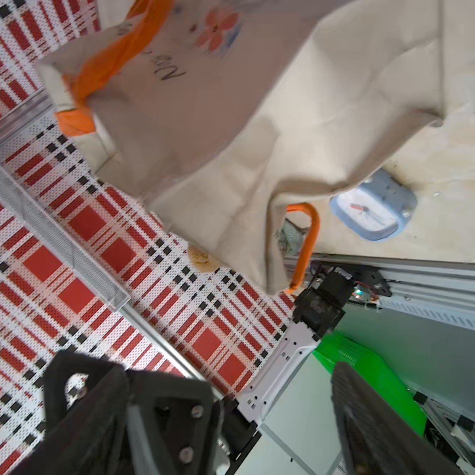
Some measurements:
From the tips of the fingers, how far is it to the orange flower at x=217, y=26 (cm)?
That's about 22cm.

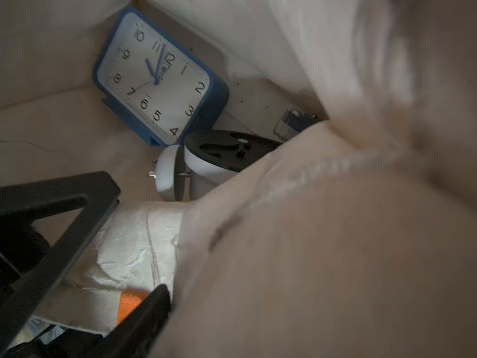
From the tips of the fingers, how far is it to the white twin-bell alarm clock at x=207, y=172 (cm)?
That's about 8cm.

